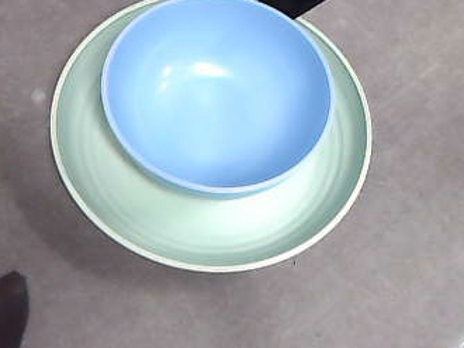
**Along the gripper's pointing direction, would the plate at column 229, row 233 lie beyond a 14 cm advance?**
yes

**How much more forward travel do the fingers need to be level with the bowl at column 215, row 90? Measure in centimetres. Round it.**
~31 cm

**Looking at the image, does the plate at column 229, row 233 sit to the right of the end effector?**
no

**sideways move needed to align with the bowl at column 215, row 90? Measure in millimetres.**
35 mm left

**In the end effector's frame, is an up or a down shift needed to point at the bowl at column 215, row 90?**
down

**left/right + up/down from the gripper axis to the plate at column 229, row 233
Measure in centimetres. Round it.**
2 cm left; 11 cm down

